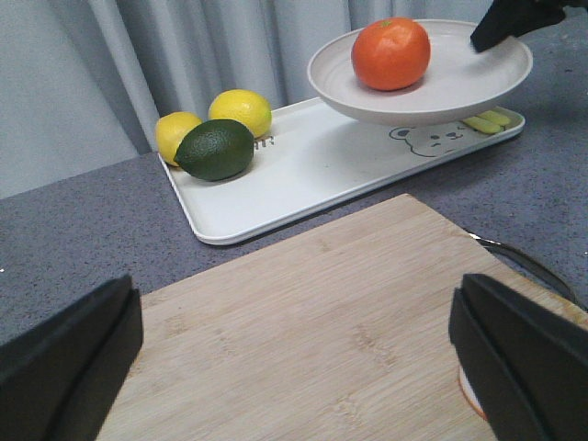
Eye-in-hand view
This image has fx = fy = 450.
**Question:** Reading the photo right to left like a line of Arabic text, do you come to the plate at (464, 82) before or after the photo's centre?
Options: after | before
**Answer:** before

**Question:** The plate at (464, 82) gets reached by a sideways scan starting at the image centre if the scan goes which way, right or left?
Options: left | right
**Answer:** right

